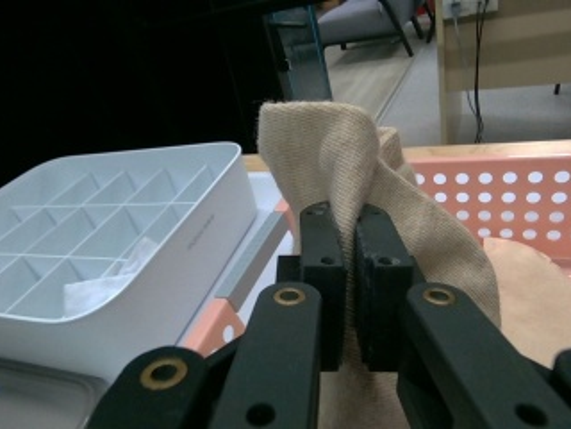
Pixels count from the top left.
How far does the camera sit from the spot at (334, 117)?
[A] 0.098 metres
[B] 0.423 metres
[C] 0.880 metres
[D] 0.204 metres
[A]
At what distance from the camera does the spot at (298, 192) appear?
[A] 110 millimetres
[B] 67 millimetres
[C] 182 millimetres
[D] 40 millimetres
[A]
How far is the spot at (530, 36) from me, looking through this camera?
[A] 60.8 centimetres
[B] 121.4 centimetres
[B]
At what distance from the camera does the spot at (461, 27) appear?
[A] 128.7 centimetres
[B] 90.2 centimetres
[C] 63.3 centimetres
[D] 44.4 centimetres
[A]
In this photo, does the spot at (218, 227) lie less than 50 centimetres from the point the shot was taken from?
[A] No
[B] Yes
[B]
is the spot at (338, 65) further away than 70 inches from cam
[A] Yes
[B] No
[A]
